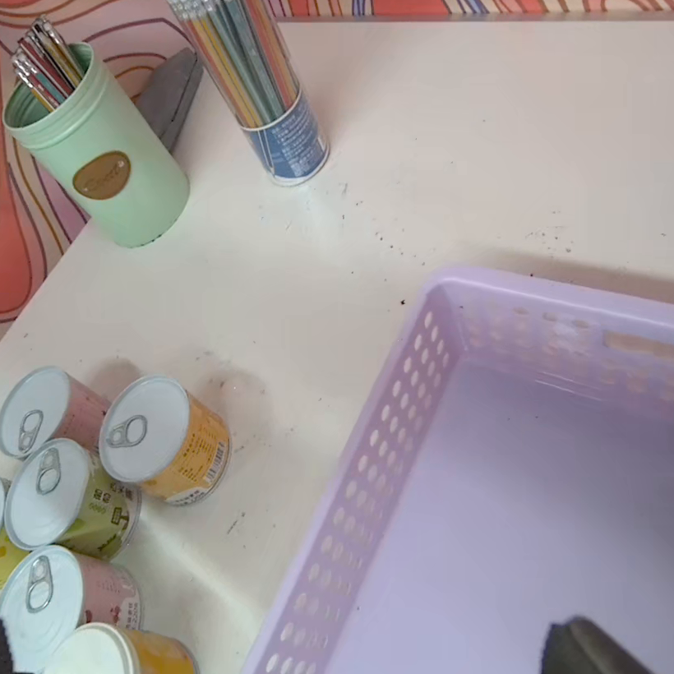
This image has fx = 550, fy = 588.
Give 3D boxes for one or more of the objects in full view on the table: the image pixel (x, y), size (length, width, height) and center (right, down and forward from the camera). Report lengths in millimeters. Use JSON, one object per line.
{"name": "small tin can", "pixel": [155, 436], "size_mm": [74, 71, 60], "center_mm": [-120, 78, 403]}

